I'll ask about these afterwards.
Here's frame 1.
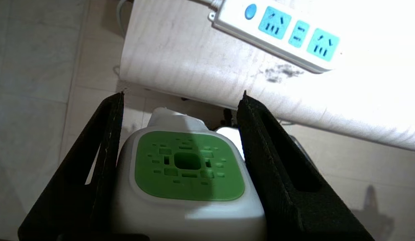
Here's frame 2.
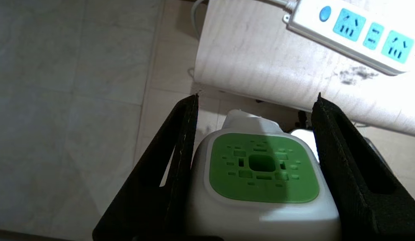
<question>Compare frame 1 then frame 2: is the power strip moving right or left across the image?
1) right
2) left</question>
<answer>1) right</answer>
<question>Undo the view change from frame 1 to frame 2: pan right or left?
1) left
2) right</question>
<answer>2) right</answer>
